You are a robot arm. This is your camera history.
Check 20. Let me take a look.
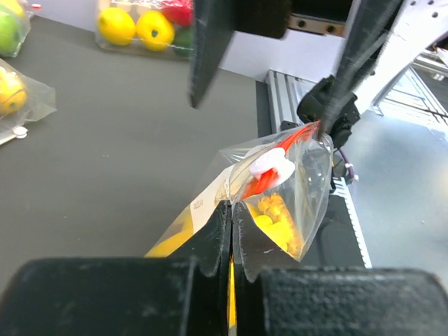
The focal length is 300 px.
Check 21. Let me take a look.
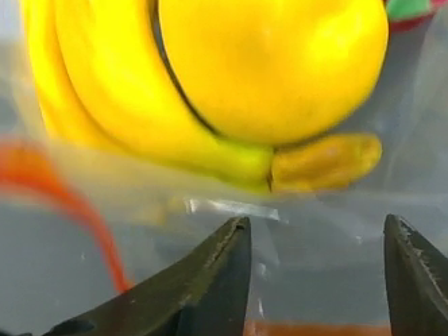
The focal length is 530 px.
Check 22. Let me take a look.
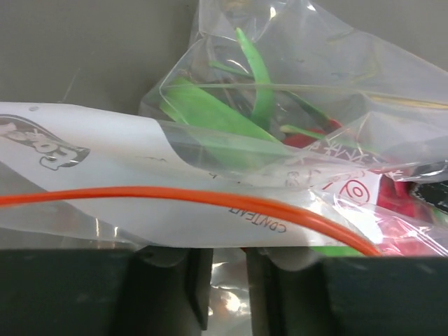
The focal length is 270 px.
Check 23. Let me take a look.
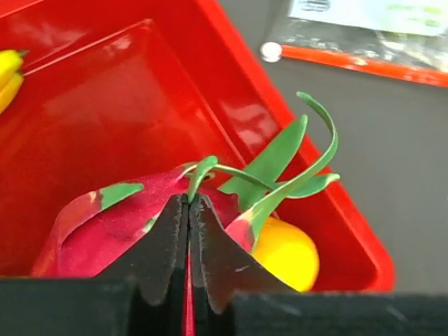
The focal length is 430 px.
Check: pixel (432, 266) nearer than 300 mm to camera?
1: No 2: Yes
1
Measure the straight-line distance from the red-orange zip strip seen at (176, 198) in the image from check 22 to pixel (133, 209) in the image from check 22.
14 mm
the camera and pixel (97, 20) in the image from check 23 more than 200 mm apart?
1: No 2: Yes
2
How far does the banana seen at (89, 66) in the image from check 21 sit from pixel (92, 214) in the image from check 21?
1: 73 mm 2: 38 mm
1
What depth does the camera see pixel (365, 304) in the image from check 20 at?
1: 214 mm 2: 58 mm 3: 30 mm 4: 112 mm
3
